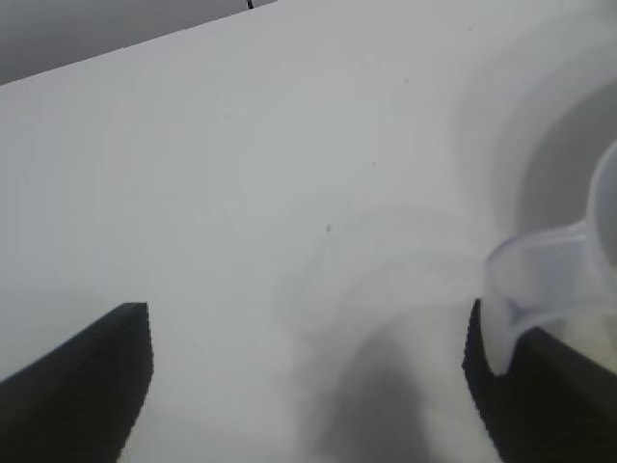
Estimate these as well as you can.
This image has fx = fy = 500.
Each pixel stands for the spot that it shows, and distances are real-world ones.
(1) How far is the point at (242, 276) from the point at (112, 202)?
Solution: 9.5 cm
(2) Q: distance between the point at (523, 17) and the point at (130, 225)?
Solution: 24.1 cm
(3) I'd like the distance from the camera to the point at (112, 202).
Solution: 25.8 cm
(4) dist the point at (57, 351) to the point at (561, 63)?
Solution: 25.4 cm
